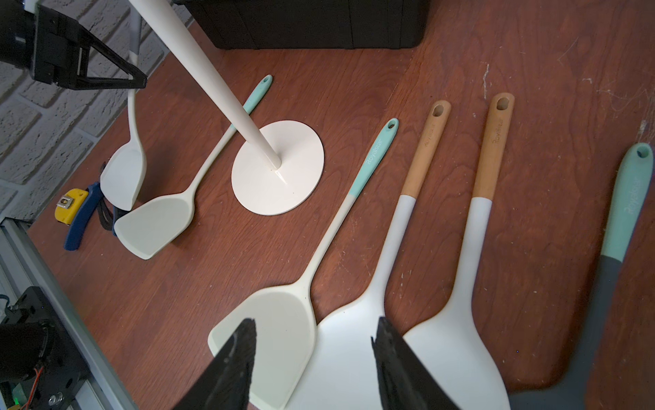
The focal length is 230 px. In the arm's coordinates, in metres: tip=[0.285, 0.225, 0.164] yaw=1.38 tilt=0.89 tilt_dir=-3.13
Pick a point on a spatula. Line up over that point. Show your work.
Spatula: pixel (337, 383)
Where the gripper would land: (353, 317)
Offset right in the picture ~ -0.016 m
Offset up in the picture ~ -0.050 m
Picture right, in the arm's axes = (cos(yaw), sin(yaw)) = (cos(1.38), sin(1.38)) = (0.190, 0.982)
Picture up, in the arm's axes = (-sin(yaw), cos(yaw)) = (-0.982, 0.190)
Move = offset right * picture right + offset up * picture up = -0.016 * (0.190, 0.982) + (-0.050) * (-0.982, 0.190) = (0.046, -0.025) m
Goal = tip + move = (0.285, 0.225) + (0.046, -0.025) = (0.331, 0.200) m
Distance to move = sqrt(0.046**2 + (-0.025)**2) = 0.052 m
Lined up already (within 0.02 m)? 0.052 >= 0.02, so no
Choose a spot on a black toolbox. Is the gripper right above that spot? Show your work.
Black toolbox: pixel (239, 23)
Where the gripper would land: (353, 317)
Offset right in the picture ~ -0.156 m
Offset up in the picture ~ 0.406 m
Picture right, in the arm's axes = (cos(yaw), sin(yaw)) = (cos(1.38), sin(1.38)) = (0.190, 0.982)
Picture up, in the arm's axes = (-sin(yaw), cos(yaw)) = (-0.982, 0.190)
Move = offset right * picture right + offset up * picture up = -0.156 * (0.190, 0.982) + 0.406 * (-0.982, 0.190) = (-0.428, -0.076) m
Goal = tip + move = (0.285, 0.225) + (-0.428, -0.076) = (-0.143, 0.149) m
Distance to move = sqrt((-0.428)**2 + (-0.076)**2) = 0.435 m
Lined up (within 0.02 m)? 0.435 >= 0.02, so no
